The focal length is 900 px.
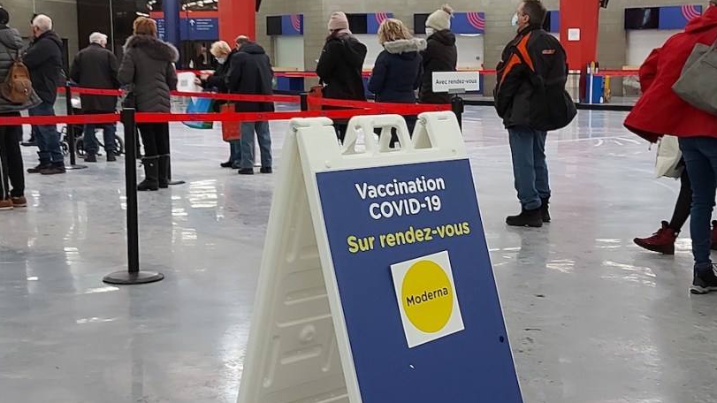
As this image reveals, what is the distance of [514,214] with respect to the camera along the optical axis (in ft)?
20.8

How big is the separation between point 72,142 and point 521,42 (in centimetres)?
529

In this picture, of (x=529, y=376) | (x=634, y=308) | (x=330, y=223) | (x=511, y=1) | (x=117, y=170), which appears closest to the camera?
(x=330, y=223)

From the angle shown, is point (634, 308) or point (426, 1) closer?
point (634, 308)

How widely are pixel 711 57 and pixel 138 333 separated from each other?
2706 mm

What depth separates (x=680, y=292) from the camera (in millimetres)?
4266

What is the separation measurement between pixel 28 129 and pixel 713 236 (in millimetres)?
11233

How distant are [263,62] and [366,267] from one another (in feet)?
22.7

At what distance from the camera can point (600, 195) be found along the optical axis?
7.17 metres

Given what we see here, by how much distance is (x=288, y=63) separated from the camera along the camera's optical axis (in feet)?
83.6

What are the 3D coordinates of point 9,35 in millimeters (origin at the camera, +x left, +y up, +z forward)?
(2482, 1179, 6447)

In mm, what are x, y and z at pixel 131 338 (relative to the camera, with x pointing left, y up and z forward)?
(902, -542, 3604)

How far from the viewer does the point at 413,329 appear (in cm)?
208

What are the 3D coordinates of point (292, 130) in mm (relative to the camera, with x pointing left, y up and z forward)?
(155, 167, 2117)

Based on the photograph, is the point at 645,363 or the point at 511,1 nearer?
the point at 645,363

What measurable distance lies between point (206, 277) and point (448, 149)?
2.50 metres

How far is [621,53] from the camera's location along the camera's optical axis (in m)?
21.5

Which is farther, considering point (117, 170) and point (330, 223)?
point (117, 170)

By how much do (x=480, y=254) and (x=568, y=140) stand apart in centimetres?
967

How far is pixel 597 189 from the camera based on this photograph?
7498 mm

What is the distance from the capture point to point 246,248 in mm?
5282

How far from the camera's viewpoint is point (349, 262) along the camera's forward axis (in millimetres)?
2011

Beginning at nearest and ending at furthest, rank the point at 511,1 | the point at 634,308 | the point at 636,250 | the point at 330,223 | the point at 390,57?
the point at 330,223 < the point at 634,308 < the point at 636,250 < the point at 390,57 < the point at 511,1
